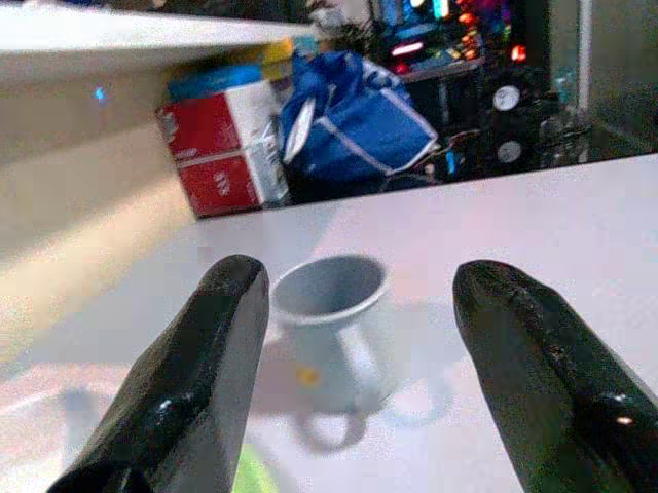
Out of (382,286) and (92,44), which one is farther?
(92,44)

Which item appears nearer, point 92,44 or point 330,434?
point 330,434

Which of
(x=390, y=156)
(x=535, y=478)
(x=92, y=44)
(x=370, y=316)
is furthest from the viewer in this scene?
(x=390, y=156)

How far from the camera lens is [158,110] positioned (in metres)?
0.74

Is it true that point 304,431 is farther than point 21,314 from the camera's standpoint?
No

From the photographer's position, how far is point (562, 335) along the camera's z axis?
6.6 cm

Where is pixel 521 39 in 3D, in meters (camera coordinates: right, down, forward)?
(0.444, -0.469, 0.954)

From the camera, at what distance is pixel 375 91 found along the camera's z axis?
2.425 ft

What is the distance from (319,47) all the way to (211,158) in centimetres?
39.6

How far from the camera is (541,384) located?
0.214 feet

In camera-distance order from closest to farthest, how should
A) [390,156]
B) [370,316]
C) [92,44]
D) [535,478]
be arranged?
[535,478], [370,316], [92,44], [390,156]

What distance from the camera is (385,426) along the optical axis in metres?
0.24

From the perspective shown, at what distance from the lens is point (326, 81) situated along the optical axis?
740mm

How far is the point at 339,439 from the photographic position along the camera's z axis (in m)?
0.25

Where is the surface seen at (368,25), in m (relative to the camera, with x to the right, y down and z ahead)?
(0.102, -0.559, 1.065)

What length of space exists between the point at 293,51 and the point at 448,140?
1.129 feet

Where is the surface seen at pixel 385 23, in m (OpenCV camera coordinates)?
(0.142, -0.558, 1.052)

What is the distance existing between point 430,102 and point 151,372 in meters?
0.93

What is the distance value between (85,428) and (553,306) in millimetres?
253

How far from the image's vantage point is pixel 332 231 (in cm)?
54.8

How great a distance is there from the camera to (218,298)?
76 mm

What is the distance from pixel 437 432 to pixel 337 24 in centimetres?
119.2

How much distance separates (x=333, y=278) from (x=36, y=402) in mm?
194
